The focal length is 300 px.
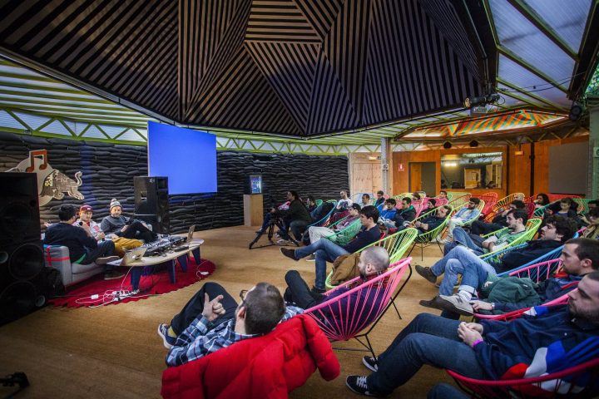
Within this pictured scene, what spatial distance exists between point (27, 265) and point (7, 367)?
1439 mm

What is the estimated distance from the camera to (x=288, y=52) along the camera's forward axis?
6.21 meters

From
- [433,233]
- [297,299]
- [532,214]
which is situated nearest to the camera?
[297,299]

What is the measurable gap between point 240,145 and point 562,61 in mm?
9321

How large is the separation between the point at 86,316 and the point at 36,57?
10.00 feet

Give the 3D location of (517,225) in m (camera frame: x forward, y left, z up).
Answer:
(3.63, -2.65, -0.32)

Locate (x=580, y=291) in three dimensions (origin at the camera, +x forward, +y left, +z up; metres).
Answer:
(1.38, -1.31, -0.43)

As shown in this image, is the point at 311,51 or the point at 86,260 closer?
the point at 86,260

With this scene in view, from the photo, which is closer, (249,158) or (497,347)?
(497,347)

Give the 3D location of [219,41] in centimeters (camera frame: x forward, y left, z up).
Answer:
(523, 141, 277)

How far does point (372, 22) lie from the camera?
509 centimetres

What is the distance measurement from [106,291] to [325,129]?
21.5 feet

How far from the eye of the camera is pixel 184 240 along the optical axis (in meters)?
5.40

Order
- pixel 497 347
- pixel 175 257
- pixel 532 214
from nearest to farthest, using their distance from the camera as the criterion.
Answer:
pixel 497 347 < pixel 175 257 < pixel 532 214

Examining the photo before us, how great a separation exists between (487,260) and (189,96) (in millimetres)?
6085

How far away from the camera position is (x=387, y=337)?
2.81 m

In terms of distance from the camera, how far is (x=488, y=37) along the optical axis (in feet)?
13.1

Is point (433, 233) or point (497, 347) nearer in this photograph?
point (497, 347)

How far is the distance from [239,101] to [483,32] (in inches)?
205

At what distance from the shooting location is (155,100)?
18.8 ft

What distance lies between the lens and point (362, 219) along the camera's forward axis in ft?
13.1

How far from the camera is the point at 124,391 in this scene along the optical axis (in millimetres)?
2174

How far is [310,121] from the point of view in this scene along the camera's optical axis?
341 inches
